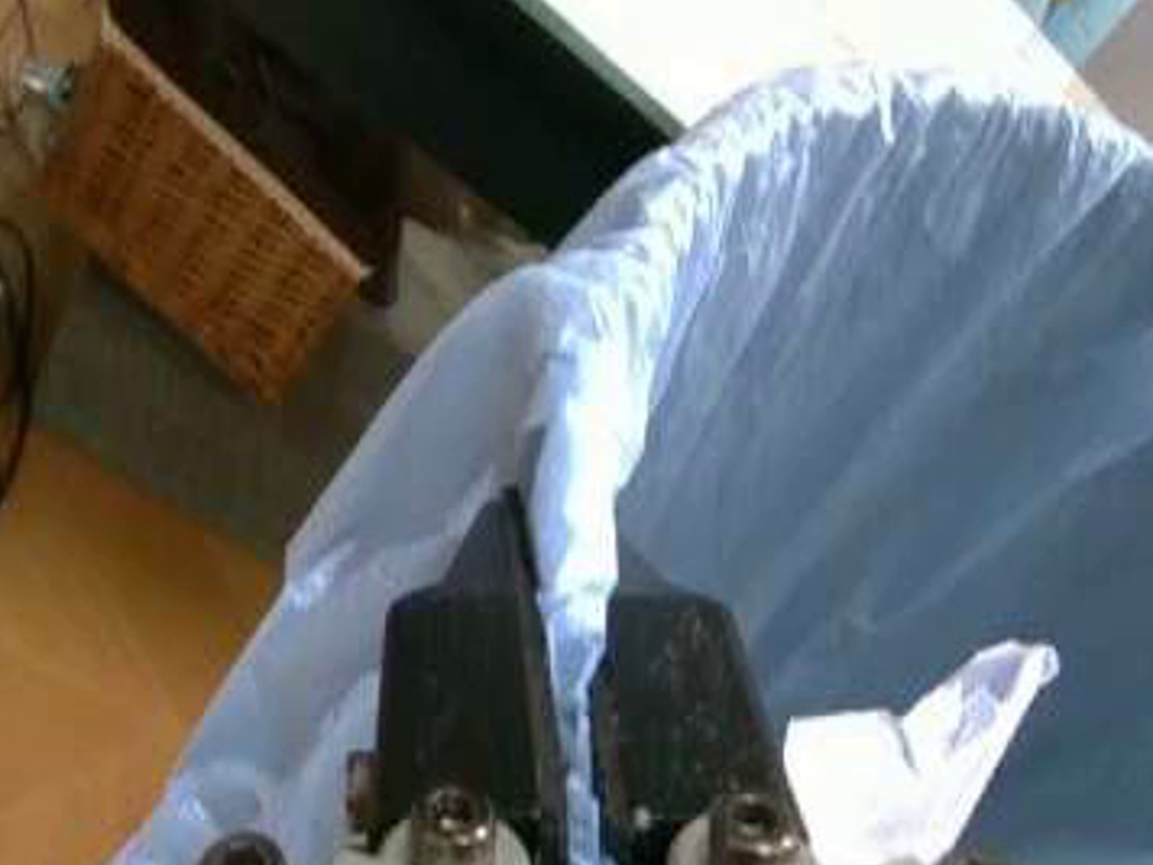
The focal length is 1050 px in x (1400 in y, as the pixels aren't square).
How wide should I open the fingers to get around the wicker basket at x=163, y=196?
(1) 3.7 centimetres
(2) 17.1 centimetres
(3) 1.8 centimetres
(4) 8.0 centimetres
2
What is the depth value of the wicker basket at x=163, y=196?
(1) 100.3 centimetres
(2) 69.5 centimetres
1
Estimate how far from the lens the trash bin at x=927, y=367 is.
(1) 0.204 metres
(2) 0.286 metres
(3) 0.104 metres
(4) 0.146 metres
1
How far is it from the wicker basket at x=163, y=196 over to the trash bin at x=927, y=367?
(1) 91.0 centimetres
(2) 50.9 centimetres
1
